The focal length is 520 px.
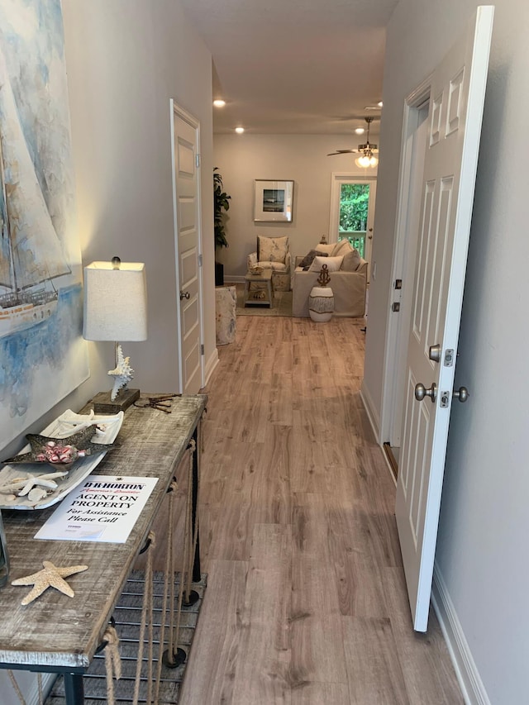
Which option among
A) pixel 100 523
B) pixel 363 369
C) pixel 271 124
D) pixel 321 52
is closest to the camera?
pixel 100 523

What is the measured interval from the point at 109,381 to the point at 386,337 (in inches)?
70.4

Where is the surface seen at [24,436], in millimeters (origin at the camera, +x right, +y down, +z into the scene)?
(-671, 235, 1450)

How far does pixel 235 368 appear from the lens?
16.0ft

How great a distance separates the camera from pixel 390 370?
3.17m

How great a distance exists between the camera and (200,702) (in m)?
1.57

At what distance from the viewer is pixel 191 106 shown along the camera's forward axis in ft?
11.8

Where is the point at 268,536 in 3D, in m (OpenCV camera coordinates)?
(0.02, 0.85, 2.38)

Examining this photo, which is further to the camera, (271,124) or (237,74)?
(271,124)

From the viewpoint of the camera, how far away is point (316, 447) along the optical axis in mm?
3311

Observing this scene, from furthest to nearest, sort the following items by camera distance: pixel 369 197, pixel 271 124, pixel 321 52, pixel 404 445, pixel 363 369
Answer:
pixel 369 197 → pixel 271 124 → pixel 363 369 → pixel 321 52 → pixel 404 445

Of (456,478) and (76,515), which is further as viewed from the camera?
(456,478)

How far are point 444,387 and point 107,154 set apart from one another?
61.4 inches

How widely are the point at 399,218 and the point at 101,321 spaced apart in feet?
6.43

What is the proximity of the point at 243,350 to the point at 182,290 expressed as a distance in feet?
6.86

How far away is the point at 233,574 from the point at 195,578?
16 centimetres

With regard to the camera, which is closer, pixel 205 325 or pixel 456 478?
pixel 456 478

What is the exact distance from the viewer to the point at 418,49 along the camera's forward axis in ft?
8.47

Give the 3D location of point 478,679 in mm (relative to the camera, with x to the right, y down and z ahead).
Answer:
(620, 949, 1506)

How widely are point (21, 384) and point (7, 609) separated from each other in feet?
2.08

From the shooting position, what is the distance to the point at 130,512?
1.23 metres

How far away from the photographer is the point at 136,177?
2467mm

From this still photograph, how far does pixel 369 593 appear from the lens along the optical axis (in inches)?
80.1
